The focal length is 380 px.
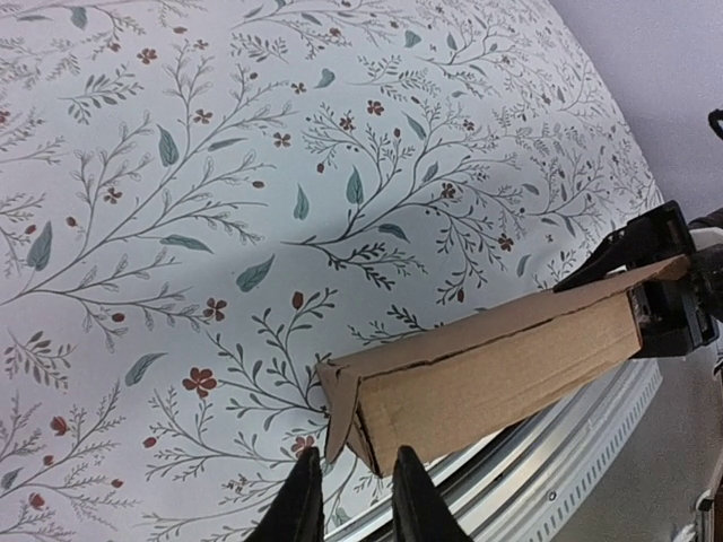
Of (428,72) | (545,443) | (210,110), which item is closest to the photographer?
(210,110)

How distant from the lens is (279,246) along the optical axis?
0.254 meters

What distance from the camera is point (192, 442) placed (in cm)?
20.2

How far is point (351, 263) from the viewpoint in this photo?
0.272 m

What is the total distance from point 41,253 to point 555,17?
2.677ft

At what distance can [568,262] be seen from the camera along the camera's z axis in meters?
0.372

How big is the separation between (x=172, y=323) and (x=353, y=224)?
0.143 meters

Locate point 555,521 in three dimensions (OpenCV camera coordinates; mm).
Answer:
(196, 254, 289)

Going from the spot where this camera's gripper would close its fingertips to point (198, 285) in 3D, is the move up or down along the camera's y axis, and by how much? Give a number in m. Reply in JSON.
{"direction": "up", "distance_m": 0.040}

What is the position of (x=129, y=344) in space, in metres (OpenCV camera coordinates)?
(-0.138, 0.048, 0.201)

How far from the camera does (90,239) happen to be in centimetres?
20.4

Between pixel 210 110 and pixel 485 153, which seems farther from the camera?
pixel 485 153

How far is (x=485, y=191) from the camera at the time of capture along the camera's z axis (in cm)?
34.3

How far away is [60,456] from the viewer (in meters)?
0.165

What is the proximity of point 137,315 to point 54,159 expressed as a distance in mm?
128

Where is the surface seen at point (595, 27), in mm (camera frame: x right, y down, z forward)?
(466, -465, 555)

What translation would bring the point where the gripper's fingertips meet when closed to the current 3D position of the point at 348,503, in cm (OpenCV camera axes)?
(-0.7, 10.9, 13.5)

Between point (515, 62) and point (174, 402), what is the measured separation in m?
0.527

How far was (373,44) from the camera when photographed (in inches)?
13.23

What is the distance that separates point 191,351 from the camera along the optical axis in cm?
21.6

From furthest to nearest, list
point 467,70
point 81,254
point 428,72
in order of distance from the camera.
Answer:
1. point 467,70
2. point 428,72
3. point 81,254

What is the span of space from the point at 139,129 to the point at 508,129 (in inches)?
14.13

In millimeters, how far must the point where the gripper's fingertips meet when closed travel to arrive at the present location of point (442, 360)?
80

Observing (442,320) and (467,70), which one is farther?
(467,70)

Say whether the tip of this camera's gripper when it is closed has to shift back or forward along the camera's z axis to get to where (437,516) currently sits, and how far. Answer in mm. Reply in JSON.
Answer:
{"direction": "back", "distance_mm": 31}

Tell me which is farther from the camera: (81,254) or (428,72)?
(428,72)

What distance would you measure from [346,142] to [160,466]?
10.48 inches
